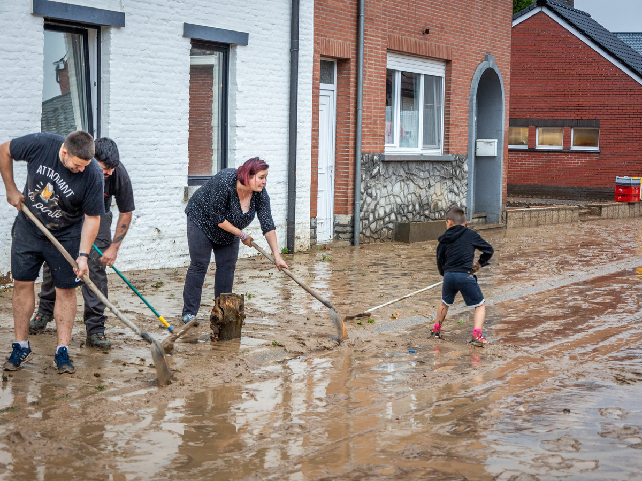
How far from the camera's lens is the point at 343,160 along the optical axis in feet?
45.6

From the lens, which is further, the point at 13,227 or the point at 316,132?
the point at 316,132

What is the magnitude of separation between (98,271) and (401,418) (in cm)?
284

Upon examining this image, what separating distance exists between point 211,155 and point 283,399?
6720 mm

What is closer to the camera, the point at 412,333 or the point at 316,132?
the point at 412,333

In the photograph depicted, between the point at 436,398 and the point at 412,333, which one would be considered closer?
the point at 436,398

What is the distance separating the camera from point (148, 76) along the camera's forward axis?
10364 mm

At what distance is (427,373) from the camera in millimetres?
6226

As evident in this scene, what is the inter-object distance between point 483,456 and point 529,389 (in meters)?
1.50

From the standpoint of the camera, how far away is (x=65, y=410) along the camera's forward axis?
4.99m

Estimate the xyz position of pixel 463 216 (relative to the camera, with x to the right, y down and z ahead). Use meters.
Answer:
(1.29, -0.22, 7.30)

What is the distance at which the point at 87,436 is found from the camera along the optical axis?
4.59 m

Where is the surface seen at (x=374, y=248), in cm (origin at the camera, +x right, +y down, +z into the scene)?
(91, 13, 1385)

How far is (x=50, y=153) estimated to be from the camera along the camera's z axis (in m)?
5.57

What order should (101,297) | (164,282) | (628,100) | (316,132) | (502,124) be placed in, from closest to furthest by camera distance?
(101,297) < (164,282) < (316,132) < (502,124) < (628,100)

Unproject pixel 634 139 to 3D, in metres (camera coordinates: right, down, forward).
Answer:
(10.34, -3.35, 26.56)

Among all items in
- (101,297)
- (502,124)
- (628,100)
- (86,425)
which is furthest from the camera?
(628,100)

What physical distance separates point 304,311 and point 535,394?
3.17m

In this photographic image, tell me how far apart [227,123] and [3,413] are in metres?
7.34

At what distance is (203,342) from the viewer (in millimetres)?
6903

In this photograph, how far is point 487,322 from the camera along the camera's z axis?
8.35 meters

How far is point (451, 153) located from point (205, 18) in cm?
699

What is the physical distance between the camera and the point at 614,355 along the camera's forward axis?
6918 millimetres
